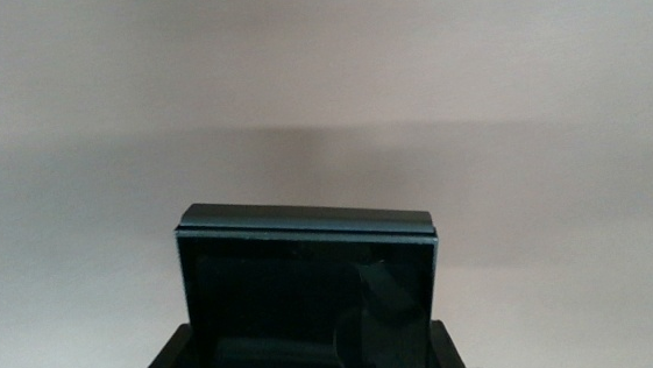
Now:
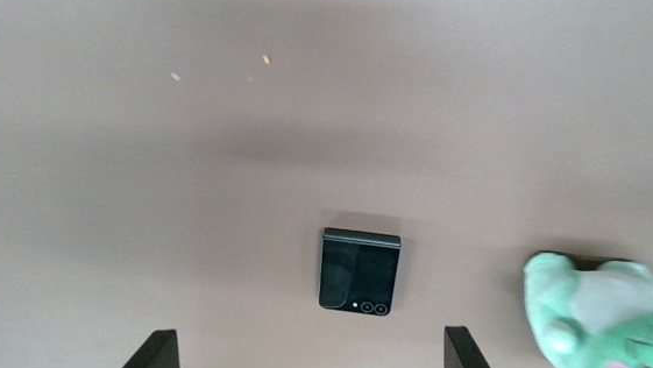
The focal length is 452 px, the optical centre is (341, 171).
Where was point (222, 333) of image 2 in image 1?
hidden
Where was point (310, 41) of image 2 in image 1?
out of view
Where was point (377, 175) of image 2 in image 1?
out of view
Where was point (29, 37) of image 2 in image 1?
out of view
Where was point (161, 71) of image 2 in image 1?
out of view
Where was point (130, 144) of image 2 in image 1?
[114, 68]
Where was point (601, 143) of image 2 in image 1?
out of view
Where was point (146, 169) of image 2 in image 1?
[156, 117]
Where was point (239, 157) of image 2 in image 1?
[358, 64]
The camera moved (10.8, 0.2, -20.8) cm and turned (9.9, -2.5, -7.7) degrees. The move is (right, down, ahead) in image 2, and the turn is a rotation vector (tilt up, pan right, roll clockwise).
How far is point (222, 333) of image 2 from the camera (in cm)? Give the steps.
Same point in image 1: hidden, so can't triangulate
Estimated depth ≈ 47.8 cm
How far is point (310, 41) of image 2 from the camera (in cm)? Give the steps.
Same point in image 1: out of view, so can't triangulate
Estimated depth ≈ 34.7 cm
